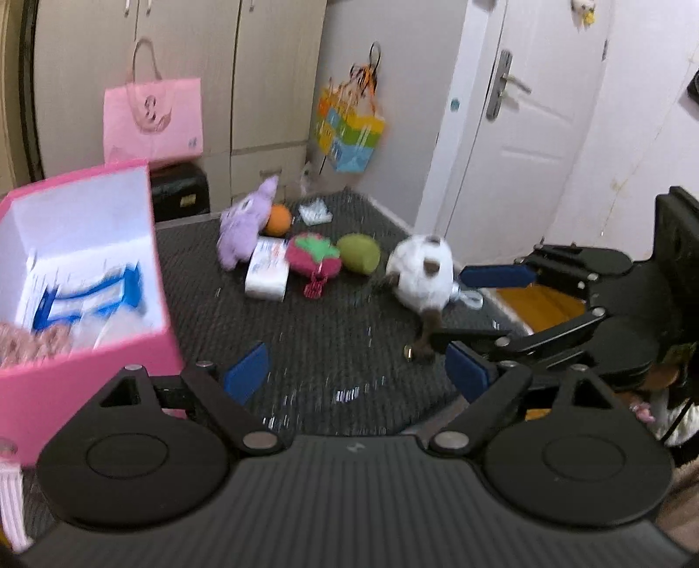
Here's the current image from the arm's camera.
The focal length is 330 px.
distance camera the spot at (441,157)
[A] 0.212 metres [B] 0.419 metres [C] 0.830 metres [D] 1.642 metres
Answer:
[C]
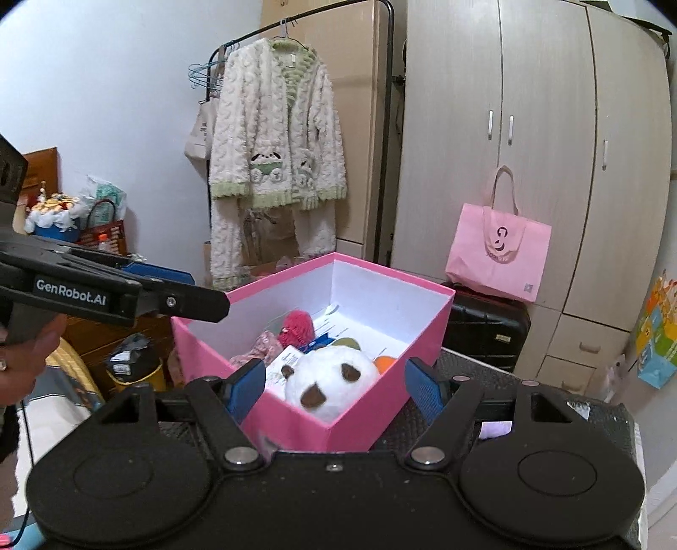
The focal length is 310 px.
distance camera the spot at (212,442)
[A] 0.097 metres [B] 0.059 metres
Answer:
[B]
